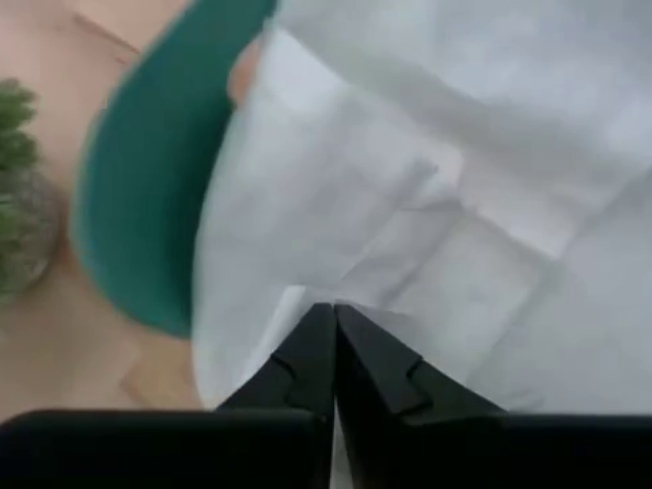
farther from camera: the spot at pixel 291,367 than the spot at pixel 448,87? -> No
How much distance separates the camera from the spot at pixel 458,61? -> Approximately 0.131 m.
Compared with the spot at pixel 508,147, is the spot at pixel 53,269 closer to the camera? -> No
